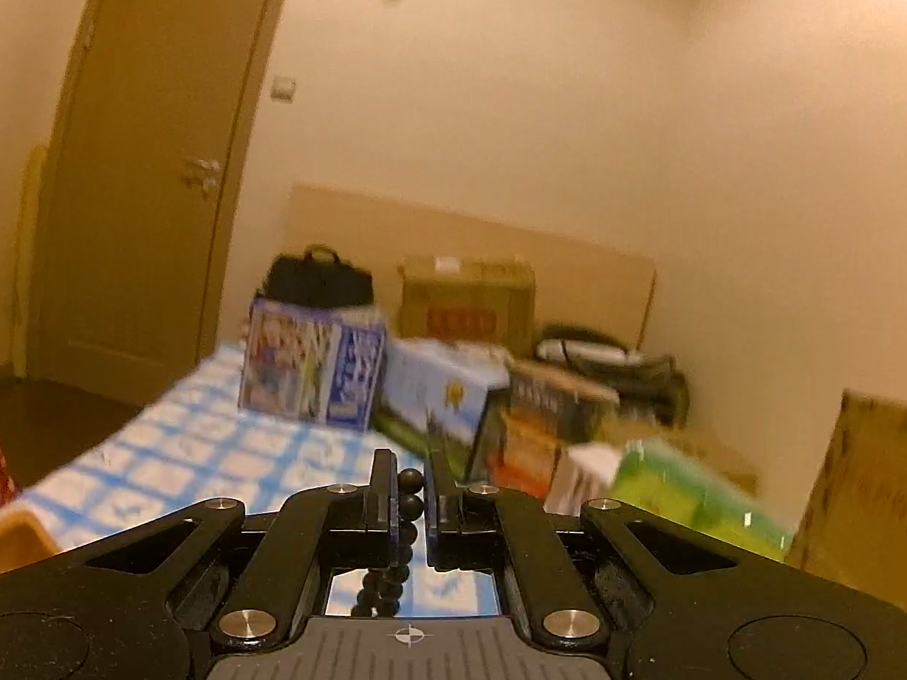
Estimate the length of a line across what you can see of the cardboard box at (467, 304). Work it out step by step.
Physical size ≈ 41.9 cm
Edge pixels: (402, 301), (533, 309)
Size in pixels = √((533 − 402)² + (309 − 301)²) = 131 px
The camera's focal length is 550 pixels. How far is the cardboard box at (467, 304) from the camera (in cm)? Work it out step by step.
Depth = focal length × physical size ÷ size in pixels = 550 × 41.9 ÷ 131 = 175.9 cm
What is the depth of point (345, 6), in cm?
183.9
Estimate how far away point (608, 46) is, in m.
1.814
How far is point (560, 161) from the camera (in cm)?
189.1
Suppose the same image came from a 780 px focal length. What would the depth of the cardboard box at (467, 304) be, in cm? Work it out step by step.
Depth = focal length × physical size ÷ size in pixels = 780 × 41.9 ÷ 131 = 249.5 cm
